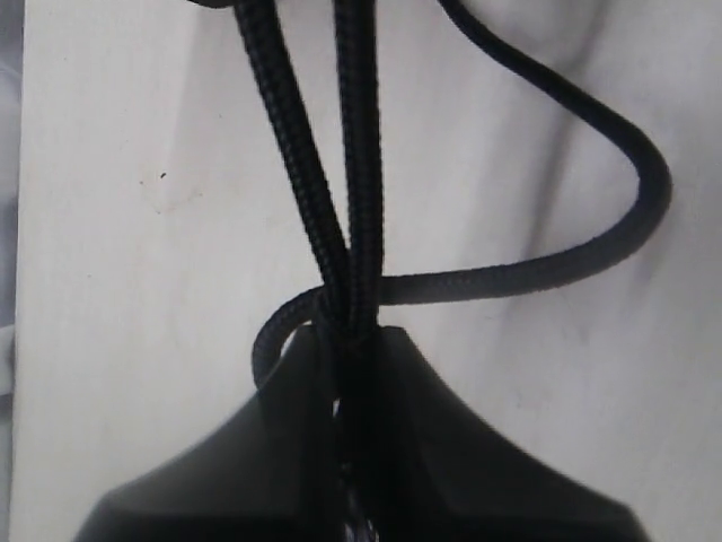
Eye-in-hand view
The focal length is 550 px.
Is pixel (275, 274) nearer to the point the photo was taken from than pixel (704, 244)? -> no
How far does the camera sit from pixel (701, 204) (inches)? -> approx. 7.9 inches
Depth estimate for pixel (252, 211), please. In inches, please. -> approx. 12.5 inches
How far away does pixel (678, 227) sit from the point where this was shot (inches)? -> approx. 8.0 inches
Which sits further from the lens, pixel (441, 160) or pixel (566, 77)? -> pixel (441, 160)
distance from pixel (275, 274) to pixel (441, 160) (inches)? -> approx. 4.7 inches
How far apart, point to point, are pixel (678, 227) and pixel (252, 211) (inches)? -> approx. 8.3 inches
